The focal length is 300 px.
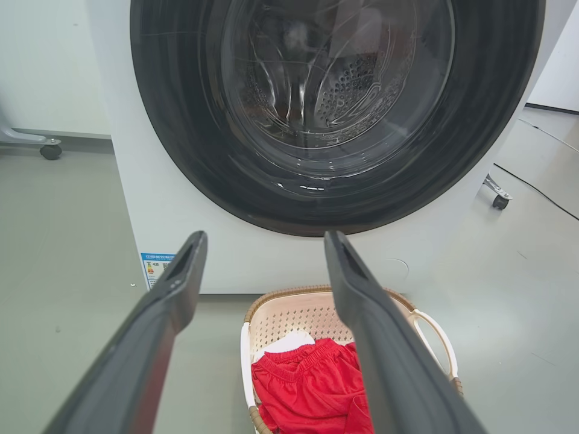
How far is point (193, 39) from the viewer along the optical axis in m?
0.330

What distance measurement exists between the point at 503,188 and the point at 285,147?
132.5 centimetres

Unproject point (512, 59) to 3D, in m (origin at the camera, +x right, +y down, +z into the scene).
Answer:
(0.280, -0.199, 0.387)

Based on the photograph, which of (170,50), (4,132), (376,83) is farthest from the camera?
(4,132)

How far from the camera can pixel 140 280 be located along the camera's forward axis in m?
0.656

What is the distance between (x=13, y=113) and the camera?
1.018 m

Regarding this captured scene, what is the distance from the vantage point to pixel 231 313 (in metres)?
0.613

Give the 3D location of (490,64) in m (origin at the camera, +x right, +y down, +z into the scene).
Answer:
(0.258, -0.196, 0.395)

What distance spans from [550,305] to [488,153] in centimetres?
60.3

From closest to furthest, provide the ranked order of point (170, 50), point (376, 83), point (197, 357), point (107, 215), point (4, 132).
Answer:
point (170, 50) → point (376, 83) → point (197, 357) → point (107, 215) → point (4, 132)

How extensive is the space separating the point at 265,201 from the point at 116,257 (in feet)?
1.606

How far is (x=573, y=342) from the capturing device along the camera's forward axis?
0.711 meters

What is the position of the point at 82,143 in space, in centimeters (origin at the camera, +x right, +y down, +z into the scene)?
(-84.8, -30.4, 114.1)

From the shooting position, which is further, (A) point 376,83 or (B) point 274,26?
(A) point 376,83

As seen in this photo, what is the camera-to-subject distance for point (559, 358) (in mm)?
661

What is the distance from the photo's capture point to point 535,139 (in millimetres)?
2127

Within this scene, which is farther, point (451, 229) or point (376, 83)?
point (451, 229)

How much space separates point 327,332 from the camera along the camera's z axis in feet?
1.815

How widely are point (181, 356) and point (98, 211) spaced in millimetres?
563

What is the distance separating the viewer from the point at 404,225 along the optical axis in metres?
0.555

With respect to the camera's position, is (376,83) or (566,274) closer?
(376,83)

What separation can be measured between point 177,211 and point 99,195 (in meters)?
0.598

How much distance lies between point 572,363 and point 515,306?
0.162 m
